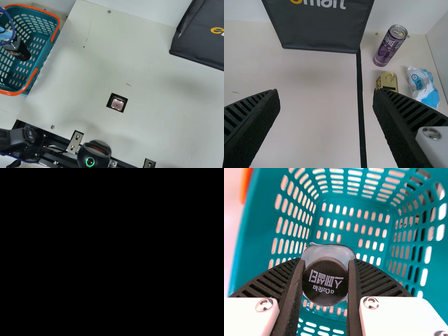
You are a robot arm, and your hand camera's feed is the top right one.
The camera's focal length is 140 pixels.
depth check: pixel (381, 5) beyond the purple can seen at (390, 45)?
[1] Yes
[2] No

1

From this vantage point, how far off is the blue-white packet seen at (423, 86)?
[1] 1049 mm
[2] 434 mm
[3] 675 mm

2

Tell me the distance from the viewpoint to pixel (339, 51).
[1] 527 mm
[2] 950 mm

1

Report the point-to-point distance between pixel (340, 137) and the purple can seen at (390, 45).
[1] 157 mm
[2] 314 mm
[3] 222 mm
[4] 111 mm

2

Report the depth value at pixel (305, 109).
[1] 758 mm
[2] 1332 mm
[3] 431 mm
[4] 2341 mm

3

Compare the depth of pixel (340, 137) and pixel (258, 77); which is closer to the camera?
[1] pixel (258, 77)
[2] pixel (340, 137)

2

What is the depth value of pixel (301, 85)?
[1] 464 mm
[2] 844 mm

1

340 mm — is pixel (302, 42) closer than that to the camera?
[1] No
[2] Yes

1

